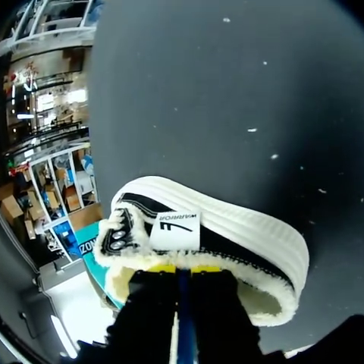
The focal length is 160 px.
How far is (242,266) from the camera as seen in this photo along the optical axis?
0.07m

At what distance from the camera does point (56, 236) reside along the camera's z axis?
216.8cm

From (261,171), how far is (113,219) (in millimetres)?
145

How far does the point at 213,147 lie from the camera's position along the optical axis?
0.13m

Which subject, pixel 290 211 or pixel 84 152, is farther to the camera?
pixel 84 152

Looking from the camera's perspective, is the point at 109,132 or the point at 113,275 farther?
the point at 109,132

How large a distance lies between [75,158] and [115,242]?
2691mm

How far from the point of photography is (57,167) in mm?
1915

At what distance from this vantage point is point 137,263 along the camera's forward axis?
0.09 metres

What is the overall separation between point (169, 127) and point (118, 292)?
0.521ft

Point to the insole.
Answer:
(183, 292)

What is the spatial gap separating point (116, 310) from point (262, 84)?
2231 mm

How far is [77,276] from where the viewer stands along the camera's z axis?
2568 mm

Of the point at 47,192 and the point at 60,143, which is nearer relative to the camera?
the point at 47,192

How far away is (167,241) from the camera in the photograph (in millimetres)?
103

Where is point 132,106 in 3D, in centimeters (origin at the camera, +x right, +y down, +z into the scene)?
(-6.9, -10.7, 19.9)

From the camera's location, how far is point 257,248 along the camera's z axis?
3.12 inches

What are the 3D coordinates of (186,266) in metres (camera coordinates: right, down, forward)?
(0.003, 0.049, 0.084)
